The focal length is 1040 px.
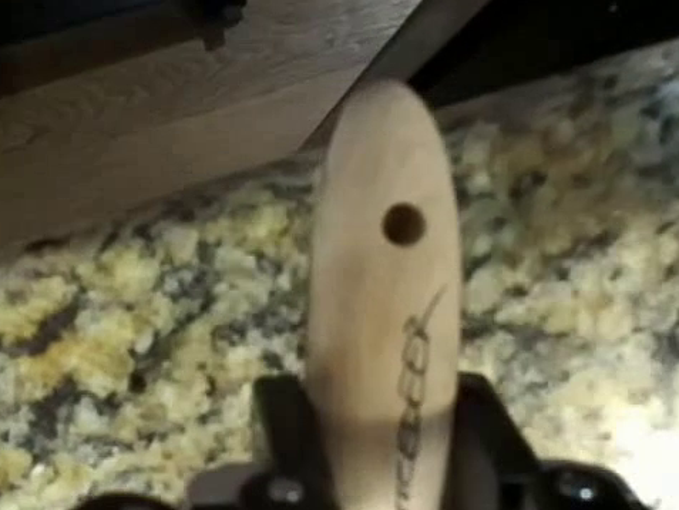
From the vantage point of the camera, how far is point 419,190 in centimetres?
15.3

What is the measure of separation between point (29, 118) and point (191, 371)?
90.1cm

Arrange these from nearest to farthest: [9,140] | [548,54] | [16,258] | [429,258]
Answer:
[429,258] → [16,258] → [548,54] → [9,140]

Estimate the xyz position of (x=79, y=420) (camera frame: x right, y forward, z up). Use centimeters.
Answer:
(-5.0, 19.6, -3.2)

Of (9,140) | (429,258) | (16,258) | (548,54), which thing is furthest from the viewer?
(9,140)

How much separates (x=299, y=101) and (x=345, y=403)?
3.119ft

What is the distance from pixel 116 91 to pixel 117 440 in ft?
2.959

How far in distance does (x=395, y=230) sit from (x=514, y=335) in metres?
0.065

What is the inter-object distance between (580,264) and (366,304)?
2.94 inches

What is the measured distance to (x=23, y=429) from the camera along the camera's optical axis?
194mm

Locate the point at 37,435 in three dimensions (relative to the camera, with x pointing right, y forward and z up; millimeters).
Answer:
(-58, 194, -35)

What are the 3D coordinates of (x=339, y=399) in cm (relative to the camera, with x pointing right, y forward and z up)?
(0.0, 15.6, -2.2)

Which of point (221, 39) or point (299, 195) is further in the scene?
point (221, 39)

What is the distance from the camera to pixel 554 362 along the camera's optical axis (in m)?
0.212

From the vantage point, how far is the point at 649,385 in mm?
215

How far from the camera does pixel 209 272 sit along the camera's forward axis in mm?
202

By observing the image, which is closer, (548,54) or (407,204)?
(407,204)

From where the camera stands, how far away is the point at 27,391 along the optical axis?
19.5 centimetres

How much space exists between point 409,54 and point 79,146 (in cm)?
68.0

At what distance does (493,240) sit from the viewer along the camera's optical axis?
21.1cm

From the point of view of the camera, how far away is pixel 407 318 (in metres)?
0.153

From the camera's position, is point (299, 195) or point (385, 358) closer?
point (385, 358)

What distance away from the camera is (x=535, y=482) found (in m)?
0.135
